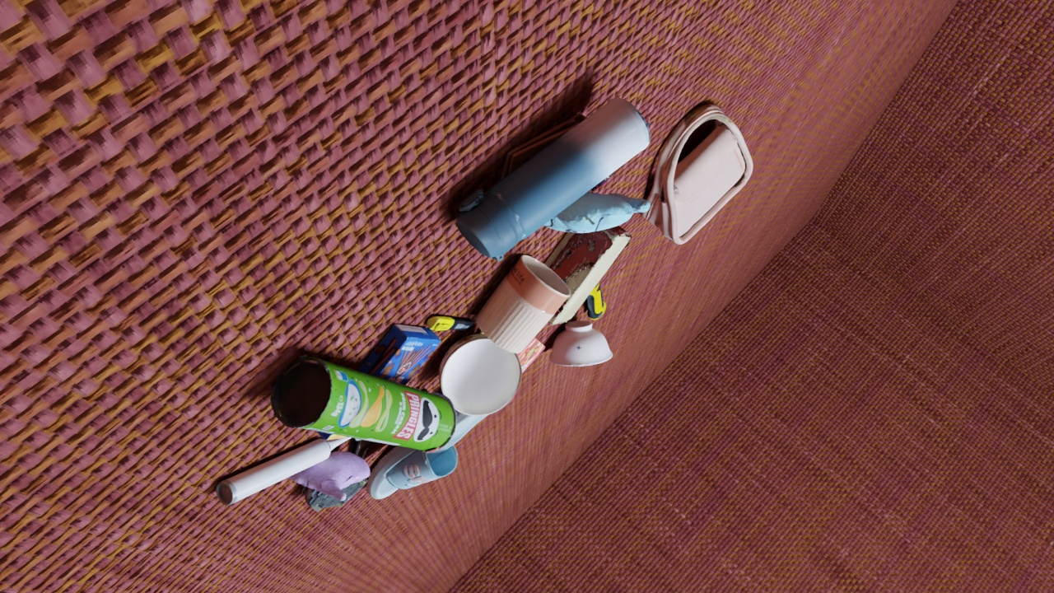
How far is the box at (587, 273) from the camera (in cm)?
109.6
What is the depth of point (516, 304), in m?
0.97
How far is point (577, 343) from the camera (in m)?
1.36
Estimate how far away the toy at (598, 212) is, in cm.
94.3
